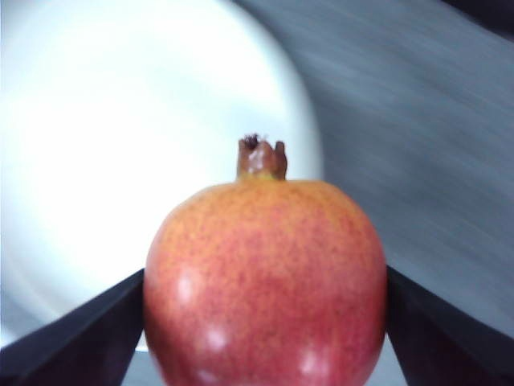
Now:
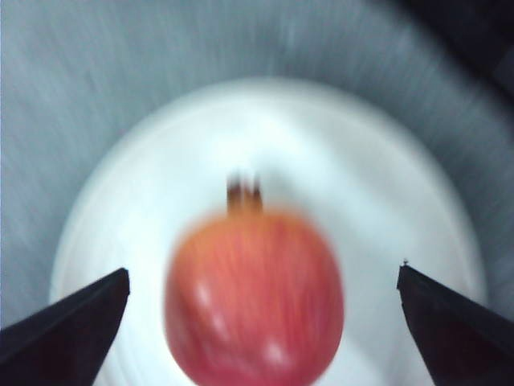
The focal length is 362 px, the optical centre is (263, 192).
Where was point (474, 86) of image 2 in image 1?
out of view
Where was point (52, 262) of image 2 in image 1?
out of view
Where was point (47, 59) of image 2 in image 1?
out of view
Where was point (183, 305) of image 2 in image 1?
moved
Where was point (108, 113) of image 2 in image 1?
out of view
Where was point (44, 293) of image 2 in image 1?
out of view
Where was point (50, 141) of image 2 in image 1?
out of view
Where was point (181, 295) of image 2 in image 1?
moved
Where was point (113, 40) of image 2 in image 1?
out of view
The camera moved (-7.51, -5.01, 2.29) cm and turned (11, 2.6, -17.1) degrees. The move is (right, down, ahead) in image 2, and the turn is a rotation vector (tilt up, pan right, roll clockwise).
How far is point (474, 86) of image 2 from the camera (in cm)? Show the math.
In image 1: out of view, so can't triangulate
Depth ≈ 19.7 cm
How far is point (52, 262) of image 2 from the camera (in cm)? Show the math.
In image 1: out of view, so can't triangulate
Depth ≈ 21.2 cm
